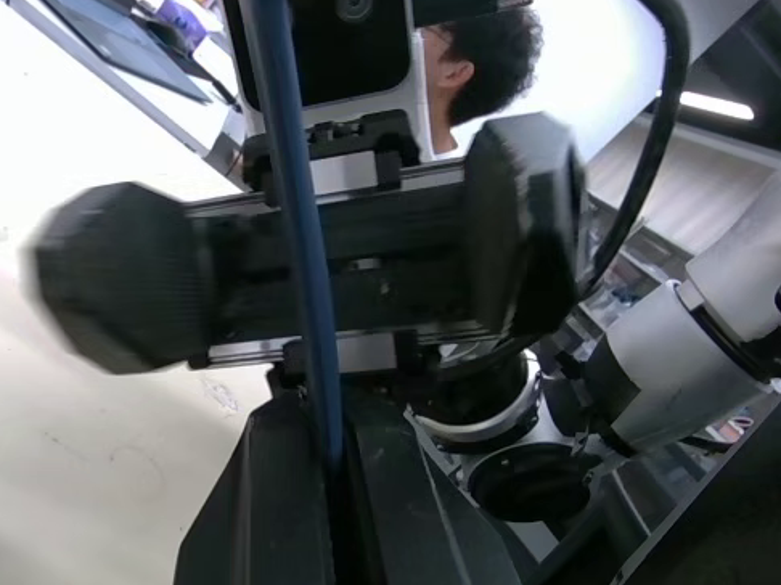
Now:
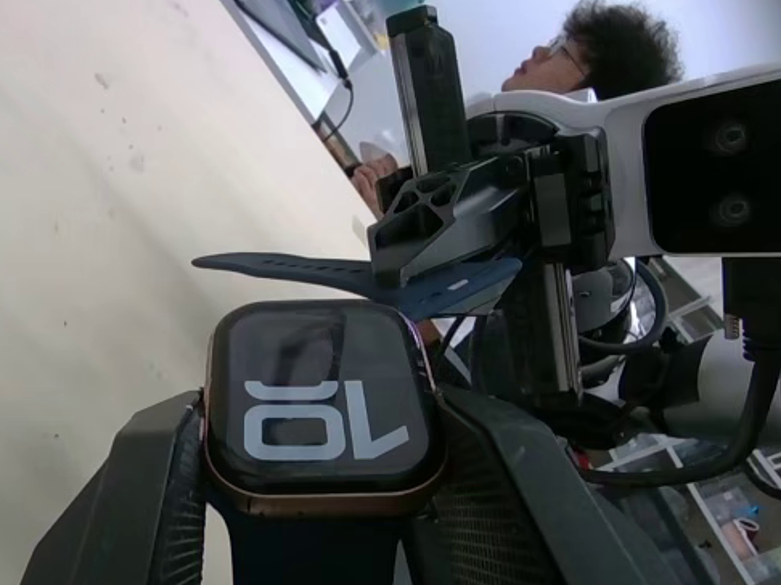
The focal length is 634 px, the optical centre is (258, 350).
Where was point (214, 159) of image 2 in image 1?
hidden
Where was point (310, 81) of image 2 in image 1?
[196, 113]
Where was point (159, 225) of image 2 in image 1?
[33, 288]
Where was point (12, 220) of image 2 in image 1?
out of view
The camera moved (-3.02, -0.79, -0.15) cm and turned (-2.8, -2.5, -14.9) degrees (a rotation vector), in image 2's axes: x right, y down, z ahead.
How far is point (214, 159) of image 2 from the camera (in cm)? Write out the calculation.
Match in image 1: hidden, so can't triangulate
Depth ~ 36.3 cm
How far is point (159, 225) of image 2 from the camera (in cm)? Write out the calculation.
Match in image 1: (33, 288)
Lens distortion: small
With the camera's turn undone = (33, 288) rotated by (2.8, 2.5, 14.9) degrees = (89, 206)
Parallax in x = 89 - 159 = -70 px
Pixels from centre = 89 - 258 = -169 px
Depth = (focal length * move right - pixels from centre * move ahead) / parallax = (634 * (-3.02) - (-169) * (-0.15)) / (-70) = (-1914.68 - 25.35) / (-70) = -1940.03 / (-70) = 27.7 cm
